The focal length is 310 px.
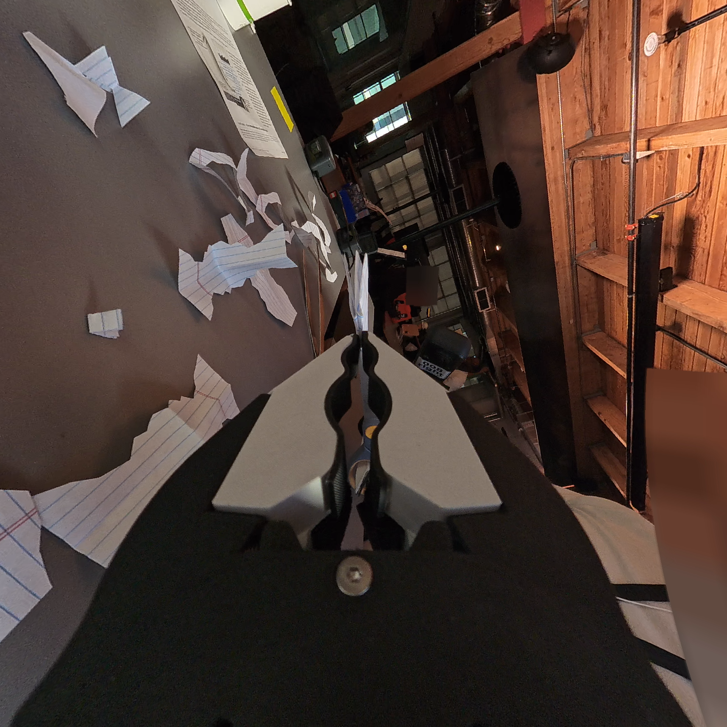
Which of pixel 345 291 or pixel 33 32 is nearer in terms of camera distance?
pixel 33 32

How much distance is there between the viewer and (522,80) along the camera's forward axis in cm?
317.7

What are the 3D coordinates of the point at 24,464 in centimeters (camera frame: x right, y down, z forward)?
(-12.8, 3.8, 11.5)

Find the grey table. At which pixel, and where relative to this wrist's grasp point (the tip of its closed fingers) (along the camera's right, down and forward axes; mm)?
(78,236), offset (-151, -53, 10)

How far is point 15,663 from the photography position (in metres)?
0.099

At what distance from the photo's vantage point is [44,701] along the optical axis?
0.136 ft

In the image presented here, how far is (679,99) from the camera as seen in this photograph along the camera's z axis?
7.670ft

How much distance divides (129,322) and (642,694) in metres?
0.227

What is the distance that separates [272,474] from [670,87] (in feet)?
13.068

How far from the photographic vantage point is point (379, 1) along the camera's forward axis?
4.246 metres

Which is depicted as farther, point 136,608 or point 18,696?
point 18,696

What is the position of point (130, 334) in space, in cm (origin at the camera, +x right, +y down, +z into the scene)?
(-13.1, -1.6, 17.2)

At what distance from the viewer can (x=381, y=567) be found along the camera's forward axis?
51 millimetres

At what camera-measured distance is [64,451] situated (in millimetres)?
128

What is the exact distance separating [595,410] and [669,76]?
13.703ft

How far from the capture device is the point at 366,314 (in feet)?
0.478

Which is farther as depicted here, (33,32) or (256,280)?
(256,280)

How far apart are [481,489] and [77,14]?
0.378 meters

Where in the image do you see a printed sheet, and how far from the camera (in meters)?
(232, 78), 0.454 meters
